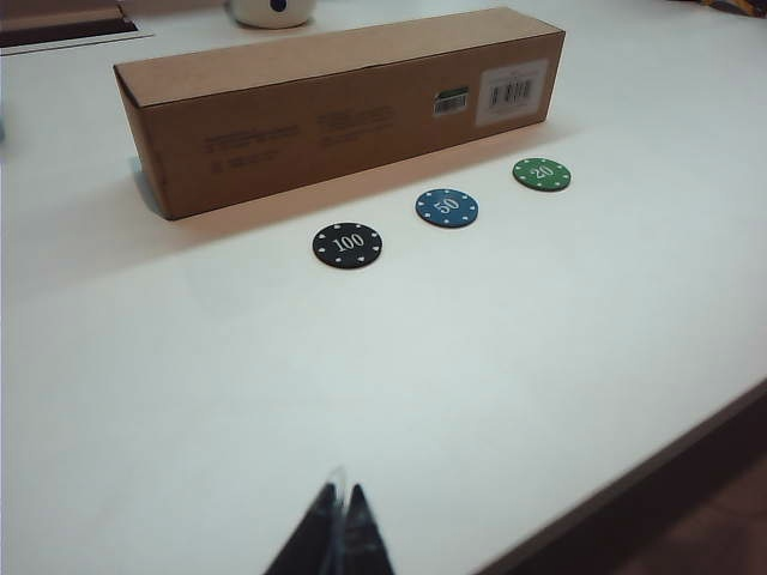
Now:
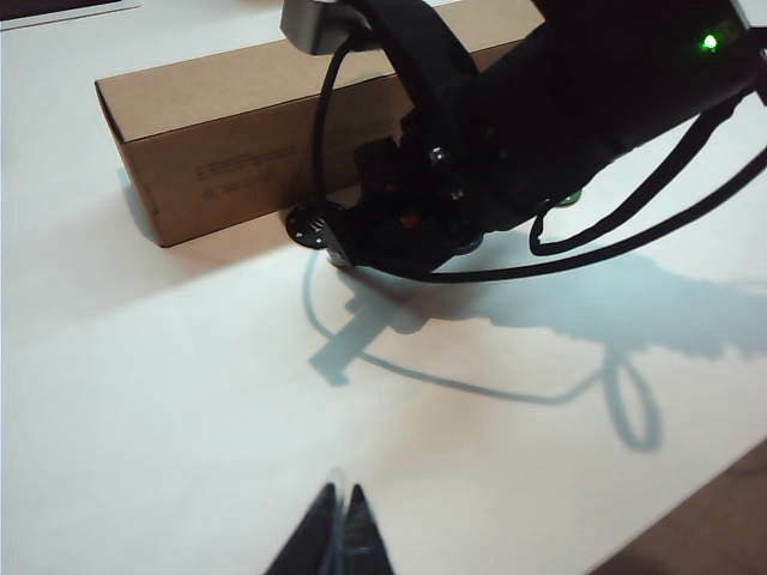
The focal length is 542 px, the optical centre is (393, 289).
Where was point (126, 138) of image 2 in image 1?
[141, 104]
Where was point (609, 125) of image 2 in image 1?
moved
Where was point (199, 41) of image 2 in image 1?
hidden
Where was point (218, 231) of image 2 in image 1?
[224, 208]
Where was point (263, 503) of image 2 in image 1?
[267, 433]
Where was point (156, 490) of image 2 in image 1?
[160, 421]
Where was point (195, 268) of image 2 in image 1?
[202, 238]
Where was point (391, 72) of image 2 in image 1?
[389, 61]
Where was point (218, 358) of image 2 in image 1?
[223, 311]
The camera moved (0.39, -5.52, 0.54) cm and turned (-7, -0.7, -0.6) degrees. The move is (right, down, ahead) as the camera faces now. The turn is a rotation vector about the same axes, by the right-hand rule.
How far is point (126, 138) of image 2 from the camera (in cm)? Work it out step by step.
Match in image 1: (141, 104)
Lens distortion: small
Corrected for the turn = (141, 104) rotated by (7, 0.7, 0.6) degrees = (139, 25)
Disparity in y = 25 − 138 = -113 px
Pixels from centre = 25 − 289 = -264 px
Depth = (focal length × move down − pixels from centre × move ahead) / disparity = (542 × (-5.52) − (-264) × 0.54) / (-113) = (-2991.84 − (-142.56)) / (-113) = -2849.28 / (-113) = 25.2 cm
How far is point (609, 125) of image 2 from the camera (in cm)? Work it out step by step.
Match in image 1: it moved, so can't triangulate
Depth ≈ 17.7 cm
